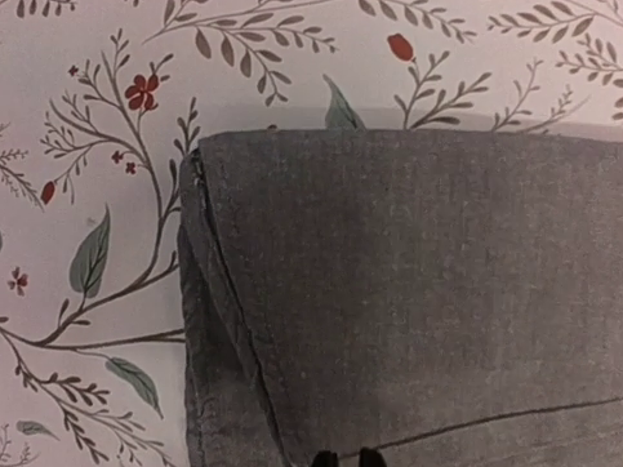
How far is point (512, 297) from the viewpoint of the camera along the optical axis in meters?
0.12

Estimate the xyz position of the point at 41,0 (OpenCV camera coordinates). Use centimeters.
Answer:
(-11.0, -9.3, 13.9)

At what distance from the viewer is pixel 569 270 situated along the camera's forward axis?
11.6 cm

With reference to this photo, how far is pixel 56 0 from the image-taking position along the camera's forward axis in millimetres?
138

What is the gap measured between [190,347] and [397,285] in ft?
0.23

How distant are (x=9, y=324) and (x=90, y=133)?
0.277ft

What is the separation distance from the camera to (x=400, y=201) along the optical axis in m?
0.12

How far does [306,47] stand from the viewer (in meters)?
0.13

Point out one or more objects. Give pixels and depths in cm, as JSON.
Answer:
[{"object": "grey shirt", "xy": [480, 276], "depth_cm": 11.9}]

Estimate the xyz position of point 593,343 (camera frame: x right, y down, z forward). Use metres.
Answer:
(0.090, 0.035, 0.118)

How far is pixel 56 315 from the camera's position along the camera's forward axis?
0.474 ft

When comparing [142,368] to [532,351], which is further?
[142,368]

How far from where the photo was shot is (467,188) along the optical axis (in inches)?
4.64

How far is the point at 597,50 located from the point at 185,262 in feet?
0.51

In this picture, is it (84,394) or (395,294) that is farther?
(84,394)

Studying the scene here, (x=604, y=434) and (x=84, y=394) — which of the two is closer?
(x=604, y=434)

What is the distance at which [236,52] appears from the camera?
0.431ft

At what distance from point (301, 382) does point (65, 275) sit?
0.09m
